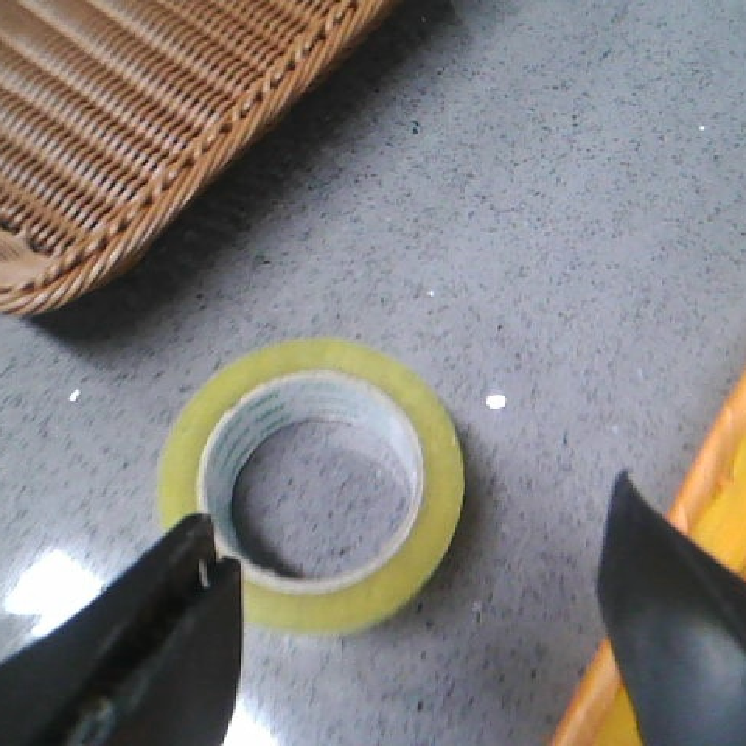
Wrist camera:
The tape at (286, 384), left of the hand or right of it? Left.
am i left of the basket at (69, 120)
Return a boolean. False
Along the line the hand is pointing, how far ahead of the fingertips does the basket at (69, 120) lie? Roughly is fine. 29cm.
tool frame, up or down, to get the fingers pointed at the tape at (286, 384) Down.
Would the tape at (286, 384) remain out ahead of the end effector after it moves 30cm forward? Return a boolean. False
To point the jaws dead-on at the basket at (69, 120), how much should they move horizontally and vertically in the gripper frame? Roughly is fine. 17cm left and 5cm up.
